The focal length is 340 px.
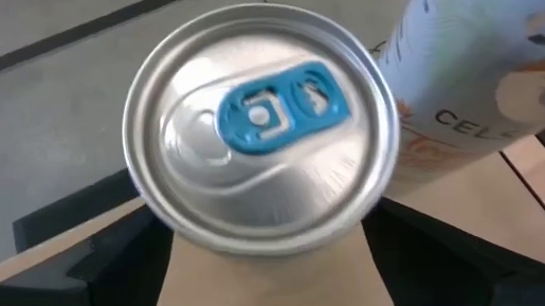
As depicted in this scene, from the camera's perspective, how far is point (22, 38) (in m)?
1.304

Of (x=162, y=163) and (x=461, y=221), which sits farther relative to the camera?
(x=461, y=221)

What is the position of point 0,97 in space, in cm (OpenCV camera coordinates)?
(-103.4, -21.0, 121.8)

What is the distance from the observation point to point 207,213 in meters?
0.070

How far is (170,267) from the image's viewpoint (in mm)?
184

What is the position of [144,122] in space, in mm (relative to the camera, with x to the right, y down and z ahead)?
(-28, -7, 74)

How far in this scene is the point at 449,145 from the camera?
12.0 centimetres

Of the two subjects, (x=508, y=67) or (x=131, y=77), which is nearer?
(x=508, y=67)

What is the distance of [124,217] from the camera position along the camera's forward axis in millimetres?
84

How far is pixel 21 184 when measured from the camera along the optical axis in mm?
1116

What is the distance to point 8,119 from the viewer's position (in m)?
1.191

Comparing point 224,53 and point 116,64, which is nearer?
point 224,53

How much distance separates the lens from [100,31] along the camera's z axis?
1.319m

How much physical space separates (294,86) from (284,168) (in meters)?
0.018

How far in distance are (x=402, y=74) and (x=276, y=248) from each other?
0.252 feet

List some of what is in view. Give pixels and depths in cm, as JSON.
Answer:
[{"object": "white can", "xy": [485, 55], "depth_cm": 8.5}]

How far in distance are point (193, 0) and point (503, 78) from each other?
1473 millimetres

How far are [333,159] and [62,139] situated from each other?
4.400 feet
